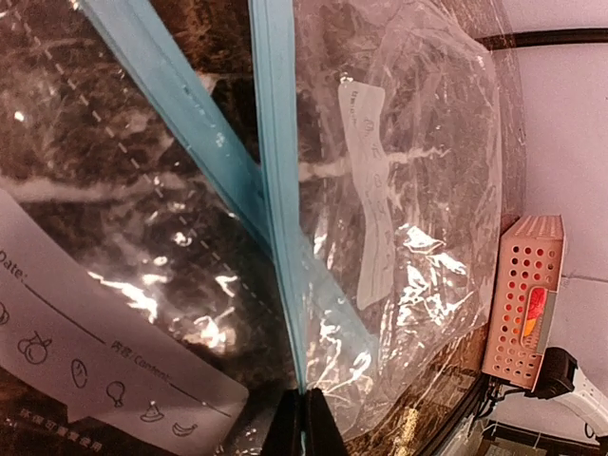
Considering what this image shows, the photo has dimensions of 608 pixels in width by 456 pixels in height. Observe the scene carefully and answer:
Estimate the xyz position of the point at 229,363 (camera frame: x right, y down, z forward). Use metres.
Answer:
(-0.018, 0.037, 0.084)

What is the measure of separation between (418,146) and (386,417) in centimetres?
15.2

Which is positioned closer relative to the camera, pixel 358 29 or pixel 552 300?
pixel 358 29

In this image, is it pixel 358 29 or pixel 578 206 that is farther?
pixel 578 206

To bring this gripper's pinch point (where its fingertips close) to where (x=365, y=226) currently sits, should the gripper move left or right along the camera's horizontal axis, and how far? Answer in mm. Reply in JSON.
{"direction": "right", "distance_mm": 25}

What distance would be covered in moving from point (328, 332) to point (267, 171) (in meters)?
0.06

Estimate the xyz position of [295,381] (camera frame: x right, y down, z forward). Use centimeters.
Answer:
(0.0, 5.2, 10.3)

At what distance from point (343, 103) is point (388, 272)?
7.5 centimetres

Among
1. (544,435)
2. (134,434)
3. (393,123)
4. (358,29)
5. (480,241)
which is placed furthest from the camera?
(544,435)

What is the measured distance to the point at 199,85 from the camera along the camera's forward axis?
0.07 meters

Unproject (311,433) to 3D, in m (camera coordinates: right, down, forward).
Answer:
(0.004, 0.049, 0.068)

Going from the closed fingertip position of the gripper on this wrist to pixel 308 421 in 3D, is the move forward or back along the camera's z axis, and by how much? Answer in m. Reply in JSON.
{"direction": "back", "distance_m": 0.018}

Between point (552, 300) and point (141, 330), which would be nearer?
point (141, 330)

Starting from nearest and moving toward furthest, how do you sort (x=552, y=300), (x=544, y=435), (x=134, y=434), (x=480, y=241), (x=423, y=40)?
(x=134, y=434) → (x=423, y=40) → (x=480, y=241) → (x=552, y=300) → (x=544, y=435)

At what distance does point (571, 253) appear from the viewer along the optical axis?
55.8 centimetres

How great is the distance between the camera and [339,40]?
10.7cm

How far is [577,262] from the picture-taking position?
1.794ft

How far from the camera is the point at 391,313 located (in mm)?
148

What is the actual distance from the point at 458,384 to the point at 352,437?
20.9 cm

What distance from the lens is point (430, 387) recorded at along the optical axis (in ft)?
0.70

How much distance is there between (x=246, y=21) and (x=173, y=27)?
0.02 metres

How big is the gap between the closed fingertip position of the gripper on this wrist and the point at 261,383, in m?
0.01

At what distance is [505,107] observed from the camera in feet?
1.22

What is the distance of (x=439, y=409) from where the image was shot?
246mm

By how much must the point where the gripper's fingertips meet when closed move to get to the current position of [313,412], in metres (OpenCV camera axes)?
(0.002, -0.007, -0.017)

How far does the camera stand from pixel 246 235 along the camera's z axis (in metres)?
0.09

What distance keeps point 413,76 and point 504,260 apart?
0.29 metres
